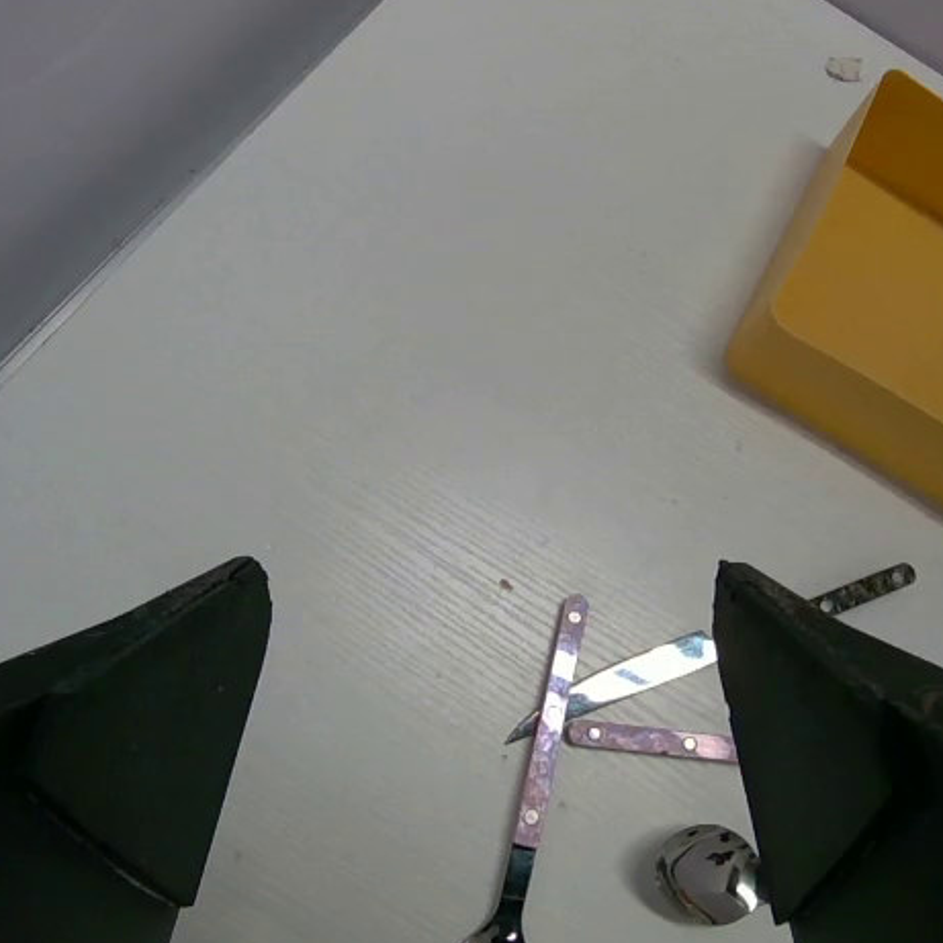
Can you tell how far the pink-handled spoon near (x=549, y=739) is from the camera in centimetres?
Its depth is about 36.9 cm.
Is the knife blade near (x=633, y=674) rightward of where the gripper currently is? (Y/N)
Y.
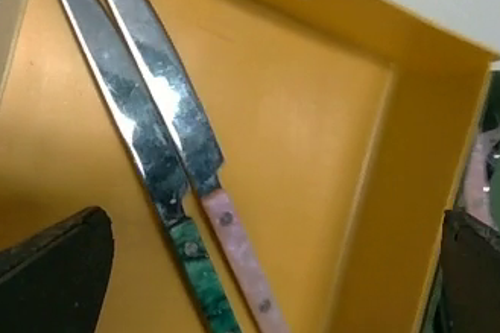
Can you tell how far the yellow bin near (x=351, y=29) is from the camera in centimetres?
Its depth is about 26.3 cm.
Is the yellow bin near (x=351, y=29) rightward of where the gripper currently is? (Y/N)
Y.
